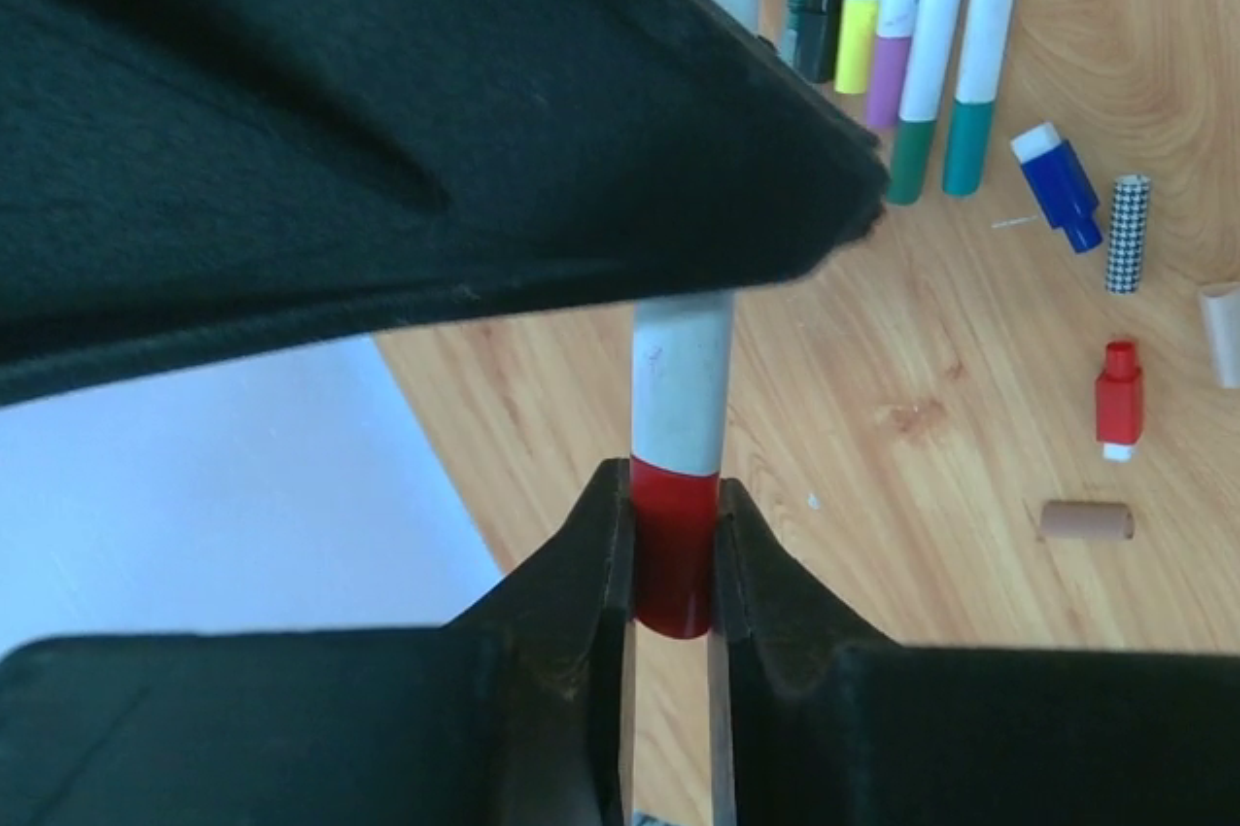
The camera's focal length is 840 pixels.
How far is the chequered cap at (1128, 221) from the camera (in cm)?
25.4
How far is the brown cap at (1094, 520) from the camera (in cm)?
28.9
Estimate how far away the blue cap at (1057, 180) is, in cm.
25.7
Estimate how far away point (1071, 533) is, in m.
0.311
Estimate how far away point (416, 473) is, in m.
0.673
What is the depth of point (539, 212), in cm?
6.8
